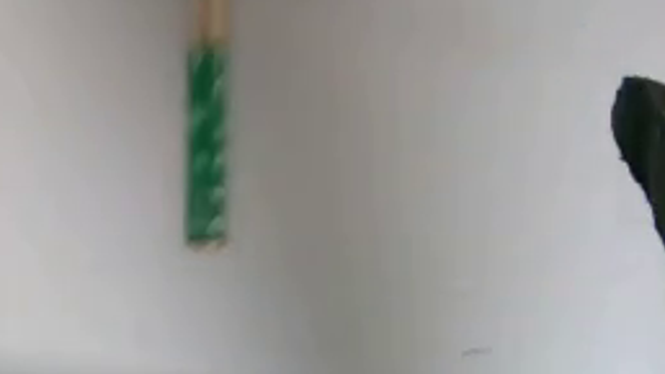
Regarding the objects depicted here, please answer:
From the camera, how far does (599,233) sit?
319 millimetres

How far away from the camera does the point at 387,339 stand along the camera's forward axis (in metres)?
0.325

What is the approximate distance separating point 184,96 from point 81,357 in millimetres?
108

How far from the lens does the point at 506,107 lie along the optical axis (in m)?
0.309

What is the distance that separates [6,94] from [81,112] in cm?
2.8

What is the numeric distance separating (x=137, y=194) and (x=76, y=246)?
0.031 meters

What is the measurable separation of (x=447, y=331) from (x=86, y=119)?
0.509 ft

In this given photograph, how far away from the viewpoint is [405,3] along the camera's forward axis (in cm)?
30.2

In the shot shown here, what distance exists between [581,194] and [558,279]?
0.107 feet

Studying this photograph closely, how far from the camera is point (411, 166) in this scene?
12.32 inches

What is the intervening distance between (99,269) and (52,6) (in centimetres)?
10.0

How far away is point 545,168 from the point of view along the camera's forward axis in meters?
0.314

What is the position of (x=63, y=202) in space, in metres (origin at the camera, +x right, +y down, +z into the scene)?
(-0.101, 0.006, 0.309)

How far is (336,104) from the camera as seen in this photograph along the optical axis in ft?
1.009

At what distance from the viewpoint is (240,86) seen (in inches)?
11.97

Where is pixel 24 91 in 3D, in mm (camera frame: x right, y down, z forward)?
(-113, -35, 298)

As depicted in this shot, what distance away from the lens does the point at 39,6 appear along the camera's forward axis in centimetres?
29.2

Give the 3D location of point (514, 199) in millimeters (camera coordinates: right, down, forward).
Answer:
(65, 4, 316)
